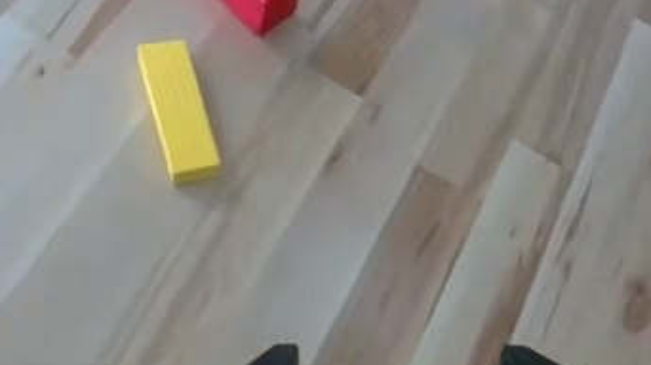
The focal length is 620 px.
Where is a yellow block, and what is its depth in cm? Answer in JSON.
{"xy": [181, 120], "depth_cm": 30.5}
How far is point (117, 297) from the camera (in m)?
0.29
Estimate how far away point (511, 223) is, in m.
0.35
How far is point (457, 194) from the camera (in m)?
0.35
